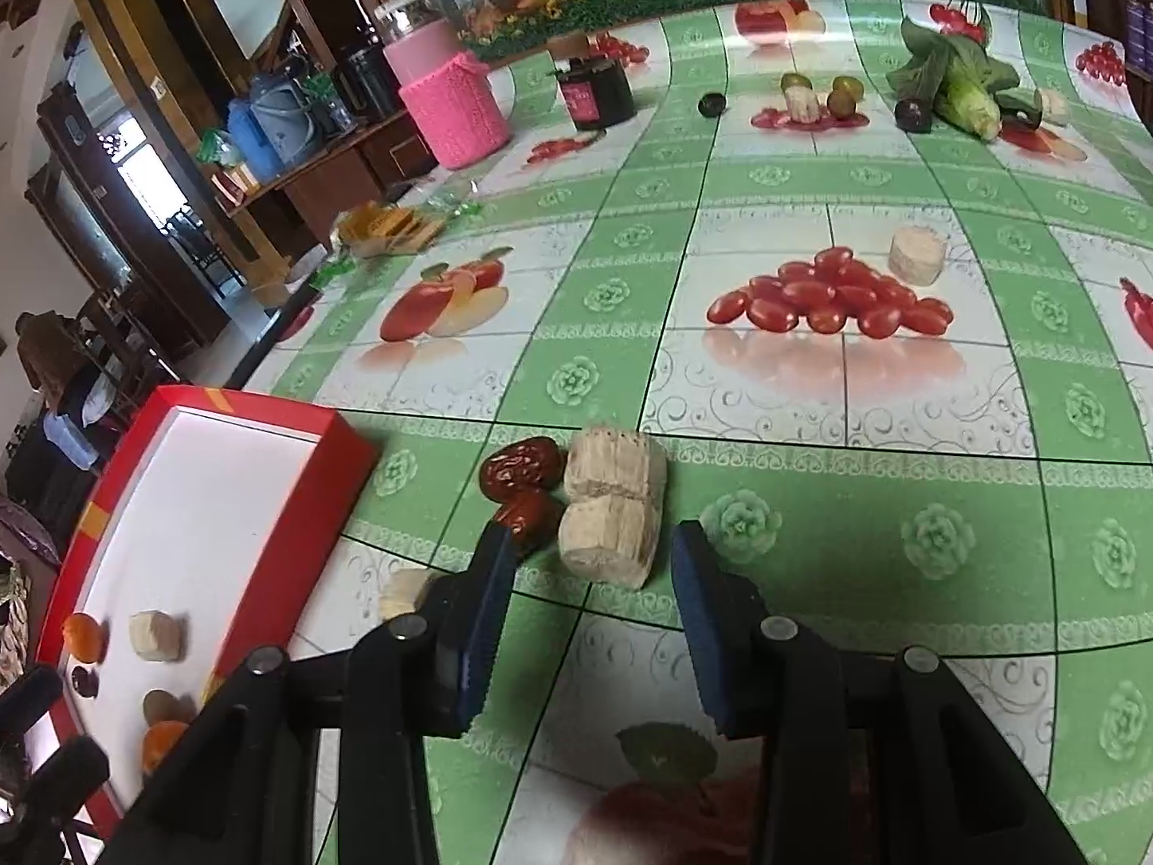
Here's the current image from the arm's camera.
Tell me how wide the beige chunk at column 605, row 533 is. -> approximately 25 millimeters
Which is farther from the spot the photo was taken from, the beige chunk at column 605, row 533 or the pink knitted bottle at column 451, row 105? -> the pink knitted bottle
